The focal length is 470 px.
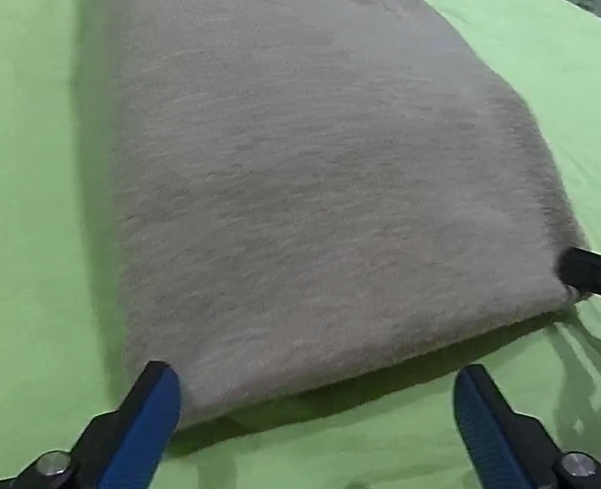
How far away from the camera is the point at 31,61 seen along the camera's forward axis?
21.2 cm

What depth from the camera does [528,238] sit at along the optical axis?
197mm

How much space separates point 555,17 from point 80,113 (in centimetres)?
58.1

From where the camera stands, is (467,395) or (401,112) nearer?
(467,395)

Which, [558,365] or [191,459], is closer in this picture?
[191,459]

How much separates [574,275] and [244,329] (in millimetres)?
161

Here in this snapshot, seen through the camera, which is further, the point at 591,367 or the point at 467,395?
the point at 591,367

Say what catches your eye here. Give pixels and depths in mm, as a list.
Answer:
- folded beige knit garment [311,185]: 154 mm

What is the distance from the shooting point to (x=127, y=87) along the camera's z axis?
0.508ft

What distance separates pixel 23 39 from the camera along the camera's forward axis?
220mm

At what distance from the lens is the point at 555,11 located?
1.689 ft

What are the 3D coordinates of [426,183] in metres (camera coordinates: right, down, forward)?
(0.049, -0.024, 0.178)

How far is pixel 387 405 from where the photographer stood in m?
0.160

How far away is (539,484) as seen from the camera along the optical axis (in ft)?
0.215

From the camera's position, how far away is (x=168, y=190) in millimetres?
137

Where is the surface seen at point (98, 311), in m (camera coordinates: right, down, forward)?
(-0.070, 0.023, 0.150)

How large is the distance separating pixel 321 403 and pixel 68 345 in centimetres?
8.8

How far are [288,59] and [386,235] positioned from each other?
0.260 feet
